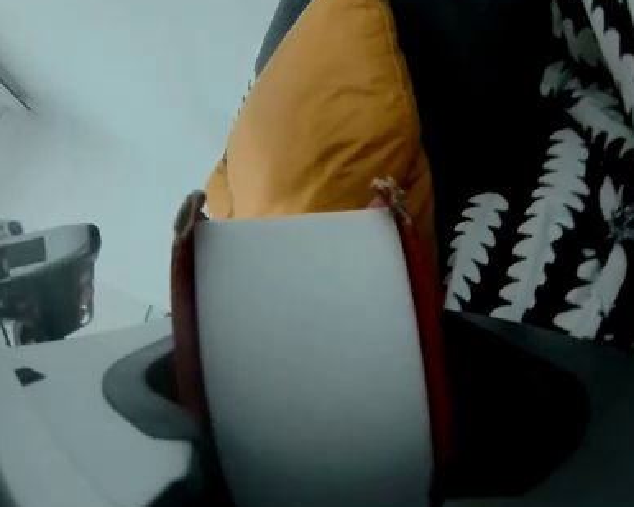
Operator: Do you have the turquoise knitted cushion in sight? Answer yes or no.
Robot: no
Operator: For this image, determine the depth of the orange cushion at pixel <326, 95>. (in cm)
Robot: 16.5 cm
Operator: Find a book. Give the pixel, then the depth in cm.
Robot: <307, 392>, 7.6 cm
